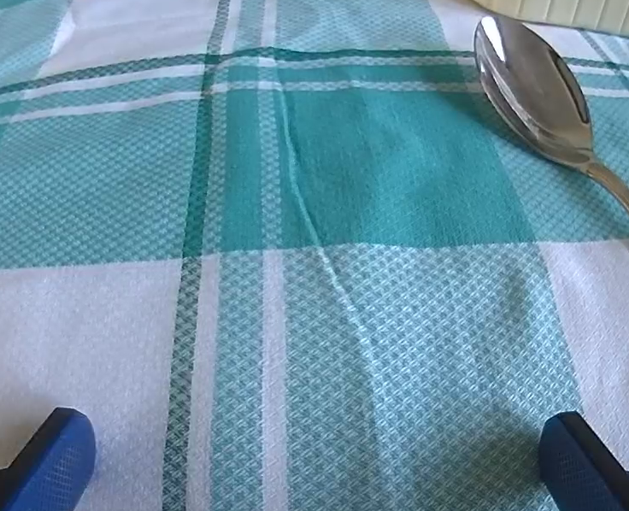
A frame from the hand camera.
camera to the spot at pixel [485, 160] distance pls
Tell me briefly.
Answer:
Roughly 0.162 m.
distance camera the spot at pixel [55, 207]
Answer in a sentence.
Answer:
The camera is 0.150 m from the spot at pixel [55, 207].
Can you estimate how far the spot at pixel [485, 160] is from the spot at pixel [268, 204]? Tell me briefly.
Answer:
About 0.071 m apart.
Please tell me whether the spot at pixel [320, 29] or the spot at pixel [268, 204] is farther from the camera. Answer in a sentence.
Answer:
The spot at pixel [320, 29] is the more distant one.
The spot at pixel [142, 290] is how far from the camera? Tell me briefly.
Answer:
0.131 m or so.
